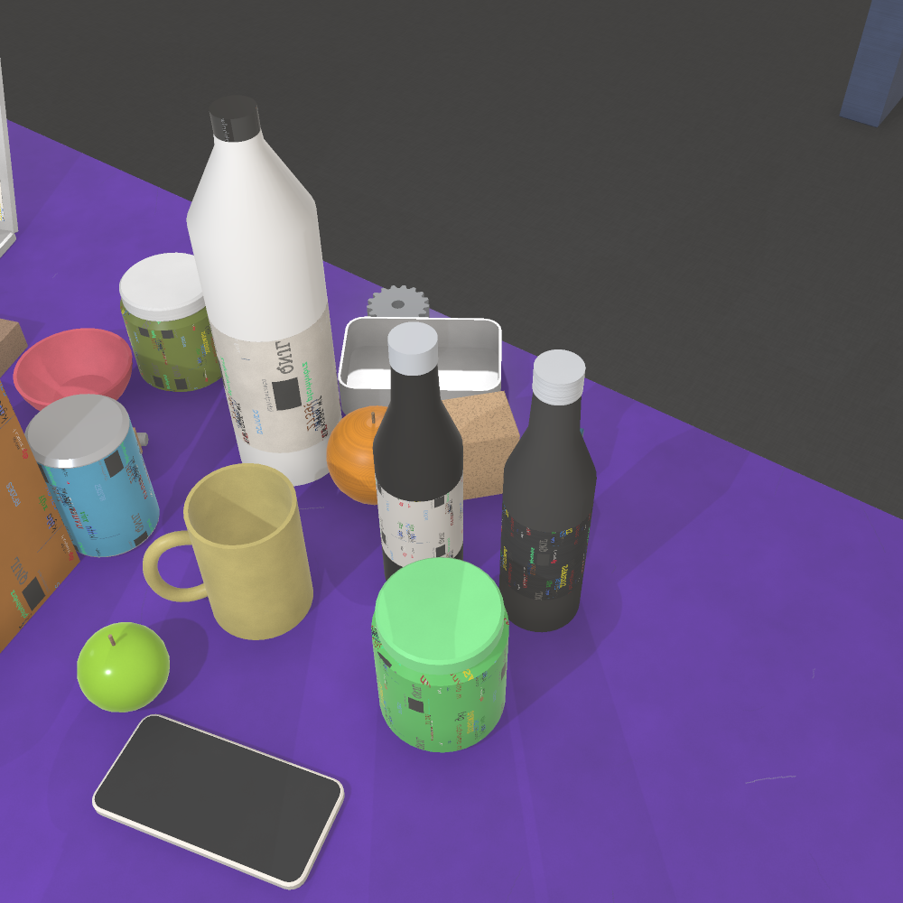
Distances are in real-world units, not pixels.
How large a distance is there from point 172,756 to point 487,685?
0.703 feet

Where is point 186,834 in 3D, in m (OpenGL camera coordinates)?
(-0.164, -0.237, -0.647)

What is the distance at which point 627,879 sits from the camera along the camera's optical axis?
63.4cm

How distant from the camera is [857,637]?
75.0 cm

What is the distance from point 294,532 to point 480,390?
240mm

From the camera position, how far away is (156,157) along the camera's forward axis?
2356 millimetres

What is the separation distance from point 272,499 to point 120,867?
0.838 feet

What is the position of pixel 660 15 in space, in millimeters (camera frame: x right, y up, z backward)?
(564, 1175, -2821)

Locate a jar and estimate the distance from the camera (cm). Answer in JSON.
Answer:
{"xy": [441, 654], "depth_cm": 61.6}

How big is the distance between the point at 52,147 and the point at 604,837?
3.251ft

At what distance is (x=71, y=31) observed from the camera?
2.79m

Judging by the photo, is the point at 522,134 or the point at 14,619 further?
the point at 522,134

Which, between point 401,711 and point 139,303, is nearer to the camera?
point 401,711

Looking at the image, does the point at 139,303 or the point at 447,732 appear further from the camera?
the point at 139,303

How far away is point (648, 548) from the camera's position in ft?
2.65

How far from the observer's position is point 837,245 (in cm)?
210.6

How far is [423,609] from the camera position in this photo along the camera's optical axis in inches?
25.13

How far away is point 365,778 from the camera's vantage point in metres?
0.68
